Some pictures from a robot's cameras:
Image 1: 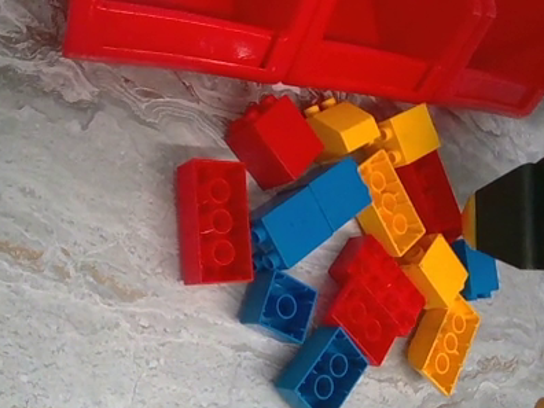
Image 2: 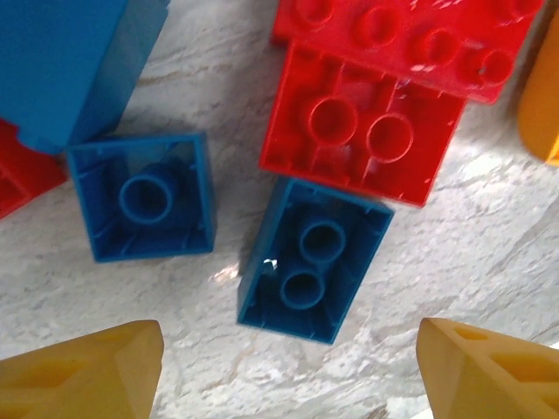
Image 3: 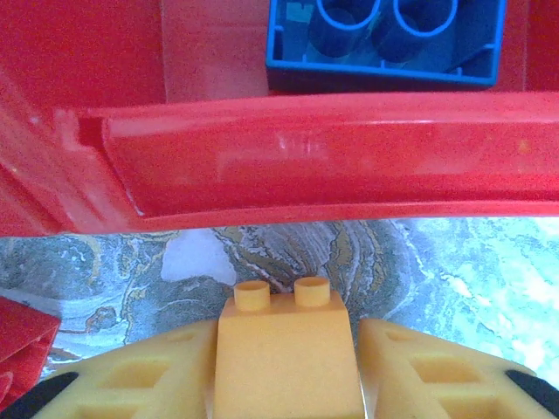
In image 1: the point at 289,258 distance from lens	11.3 in.
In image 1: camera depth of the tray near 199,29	10.4 in.
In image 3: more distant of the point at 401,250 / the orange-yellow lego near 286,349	The point at 401,250.
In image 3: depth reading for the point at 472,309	4.0 in.
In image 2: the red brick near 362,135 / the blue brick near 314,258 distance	1.5 in.
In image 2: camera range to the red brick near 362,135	3.5 in.
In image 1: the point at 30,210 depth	9.7 in.
